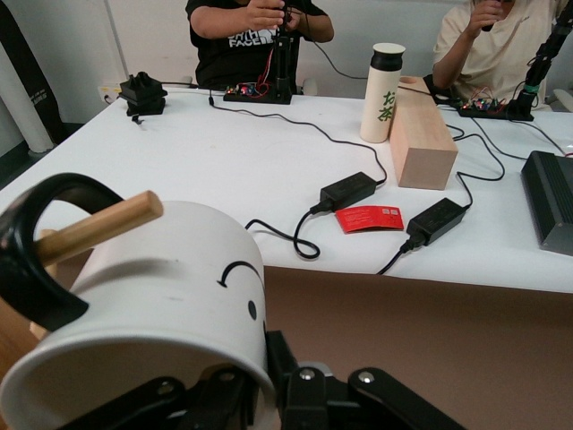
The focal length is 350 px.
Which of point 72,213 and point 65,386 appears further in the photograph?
point 72,213

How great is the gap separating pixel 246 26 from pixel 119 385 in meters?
1.079

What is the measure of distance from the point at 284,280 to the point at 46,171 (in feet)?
1.880

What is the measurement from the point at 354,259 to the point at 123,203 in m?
0.471

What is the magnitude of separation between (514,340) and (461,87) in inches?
51.27

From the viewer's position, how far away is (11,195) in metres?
0.653

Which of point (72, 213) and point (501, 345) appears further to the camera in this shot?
point (72, 213)

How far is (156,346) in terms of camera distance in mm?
164

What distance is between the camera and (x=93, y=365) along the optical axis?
150 millimetres

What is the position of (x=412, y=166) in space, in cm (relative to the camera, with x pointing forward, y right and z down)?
(67.4, 23.9, -10.3)

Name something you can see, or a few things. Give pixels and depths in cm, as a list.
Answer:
- peg (98, 228): 11.7 cm
- cup (153, 296): 11.3 cm

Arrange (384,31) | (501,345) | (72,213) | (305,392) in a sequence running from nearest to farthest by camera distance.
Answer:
(305,392) < (501,345) < (72,213) < (384,31)

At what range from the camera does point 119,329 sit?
10.2 cm

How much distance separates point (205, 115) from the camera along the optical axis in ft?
3.068

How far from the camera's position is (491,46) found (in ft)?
4.411

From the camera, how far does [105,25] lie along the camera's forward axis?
70.01 inches

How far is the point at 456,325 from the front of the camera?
0.461 m

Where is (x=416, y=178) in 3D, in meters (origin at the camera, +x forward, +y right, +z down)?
(0.690, 0.254, -0.080)
